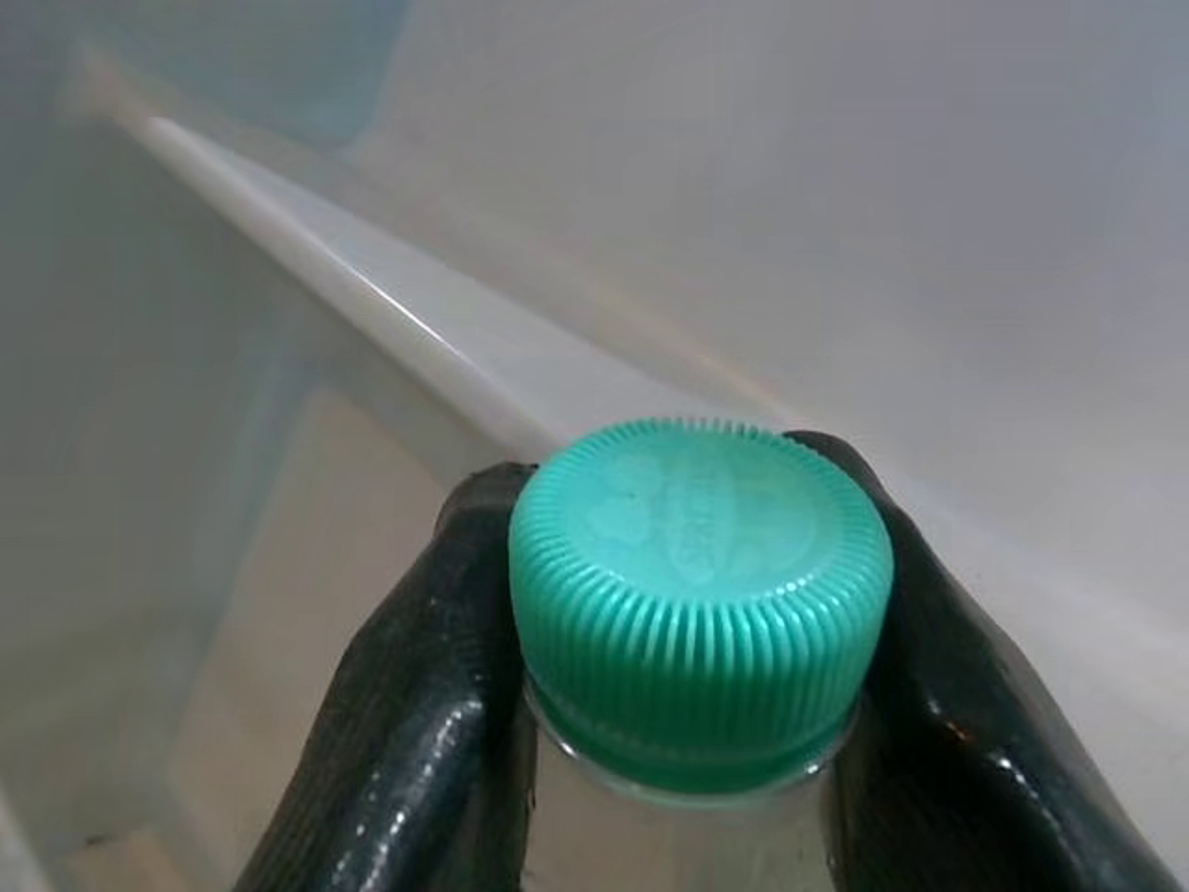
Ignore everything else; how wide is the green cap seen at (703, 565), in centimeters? 3.1 cm
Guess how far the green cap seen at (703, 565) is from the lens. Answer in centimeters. 6.1 cm
